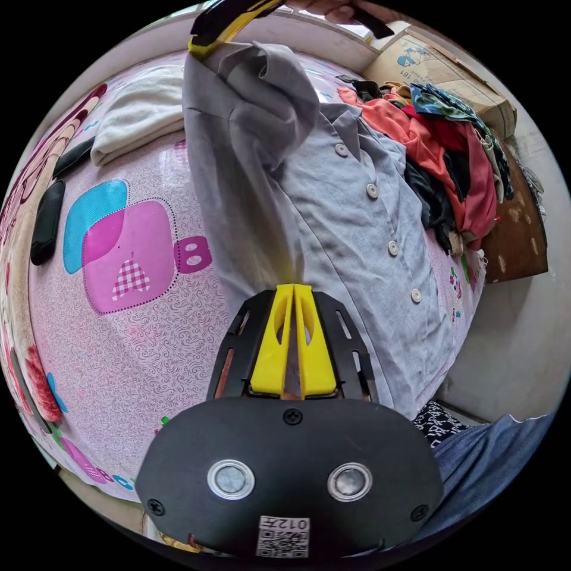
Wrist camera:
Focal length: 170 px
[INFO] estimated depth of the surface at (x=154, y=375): 12 cm
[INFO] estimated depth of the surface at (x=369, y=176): 21 cm
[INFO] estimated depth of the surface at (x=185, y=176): 15 cm
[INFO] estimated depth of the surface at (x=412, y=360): 21 cm
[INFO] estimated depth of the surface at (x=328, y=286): 18 cm
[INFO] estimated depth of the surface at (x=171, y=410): 12 cm
